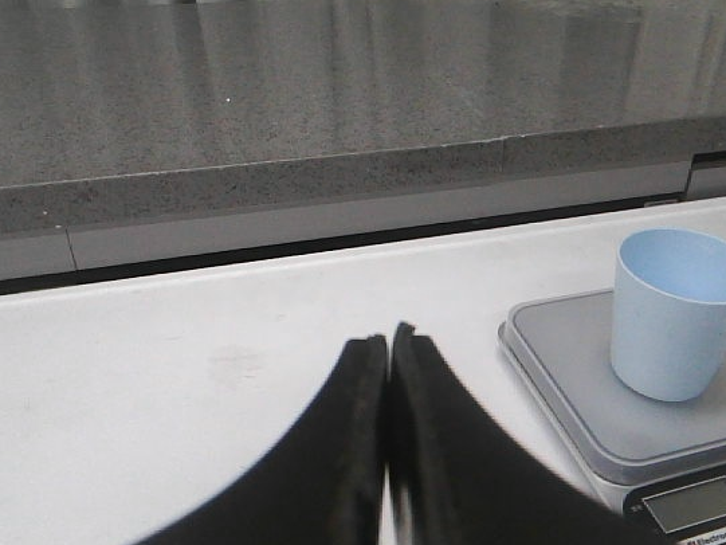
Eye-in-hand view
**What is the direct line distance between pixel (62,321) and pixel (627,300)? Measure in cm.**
41.1

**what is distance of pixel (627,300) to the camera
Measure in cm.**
37.1

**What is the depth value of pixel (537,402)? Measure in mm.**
423

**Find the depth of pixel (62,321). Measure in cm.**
52.3

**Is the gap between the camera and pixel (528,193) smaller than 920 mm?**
Yes.

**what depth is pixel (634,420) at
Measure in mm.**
382

